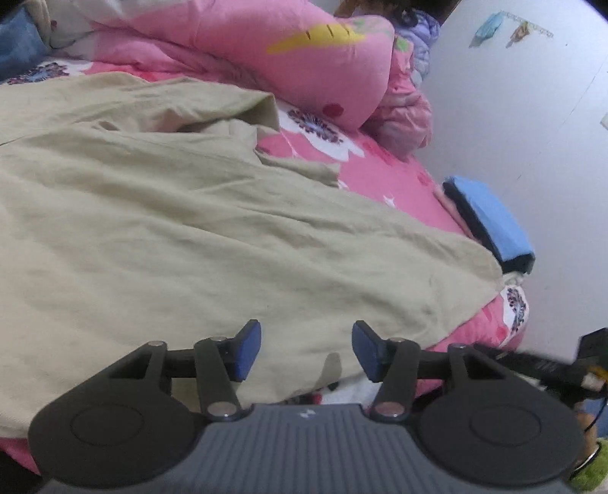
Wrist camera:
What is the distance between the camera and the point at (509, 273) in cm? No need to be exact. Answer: 50cm
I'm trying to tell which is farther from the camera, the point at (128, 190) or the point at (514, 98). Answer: the point at (514, 98)
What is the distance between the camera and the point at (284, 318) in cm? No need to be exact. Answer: 18cm
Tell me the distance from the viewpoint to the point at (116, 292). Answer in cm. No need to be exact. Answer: 13cm
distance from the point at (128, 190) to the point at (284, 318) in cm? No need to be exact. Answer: 14cm
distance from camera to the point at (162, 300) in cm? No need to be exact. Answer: 15cm
